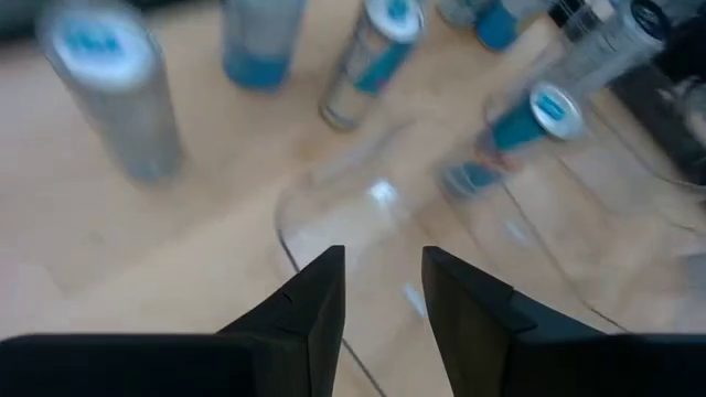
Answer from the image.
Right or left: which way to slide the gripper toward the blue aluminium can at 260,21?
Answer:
left
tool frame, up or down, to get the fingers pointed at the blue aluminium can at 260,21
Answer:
up
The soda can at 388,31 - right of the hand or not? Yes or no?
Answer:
yes
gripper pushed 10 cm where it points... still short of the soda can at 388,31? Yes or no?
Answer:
yes
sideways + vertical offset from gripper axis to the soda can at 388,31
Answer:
right by 0.013 m, up by 0.084 m
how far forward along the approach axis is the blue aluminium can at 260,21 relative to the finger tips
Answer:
0.206 m
